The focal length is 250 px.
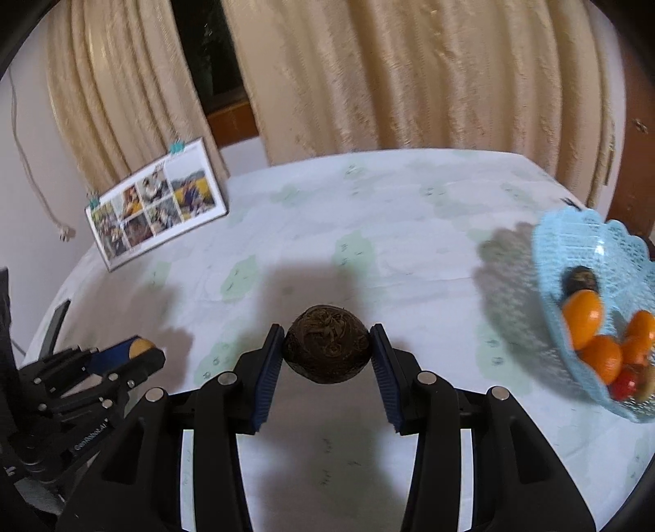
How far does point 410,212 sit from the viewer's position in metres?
0.290

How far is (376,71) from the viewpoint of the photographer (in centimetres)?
45.9

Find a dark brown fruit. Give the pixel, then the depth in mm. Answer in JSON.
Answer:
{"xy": [328, 349], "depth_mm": 103}

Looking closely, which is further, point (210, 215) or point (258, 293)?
point (210, 215)

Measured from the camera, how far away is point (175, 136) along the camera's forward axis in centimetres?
54.3

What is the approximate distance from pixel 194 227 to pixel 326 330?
14.75 inches

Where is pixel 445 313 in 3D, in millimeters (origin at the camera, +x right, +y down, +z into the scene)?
(96, 36, 183)

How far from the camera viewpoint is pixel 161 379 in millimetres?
185

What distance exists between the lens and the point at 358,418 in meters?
0.141

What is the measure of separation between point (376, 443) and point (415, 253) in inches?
6.94

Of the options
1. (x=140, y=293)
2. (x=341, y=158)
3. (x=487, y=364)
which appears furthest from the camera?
(x=341, y=158)

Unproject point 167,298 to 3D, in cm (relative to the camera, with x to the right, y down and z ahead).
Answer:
(-19.7, 3.8, 27.0)

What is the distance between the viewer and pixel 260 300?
236mm

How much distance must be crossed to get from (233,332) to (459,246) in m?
0.237

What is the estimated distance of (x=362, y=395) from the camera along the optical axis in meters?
0.152

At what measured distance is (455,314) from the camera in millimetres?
179

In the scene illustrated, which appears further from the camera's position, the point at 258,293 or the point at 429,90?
the point at 429,90

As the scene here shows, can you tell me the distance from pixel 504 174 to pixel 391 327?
1.166 feet
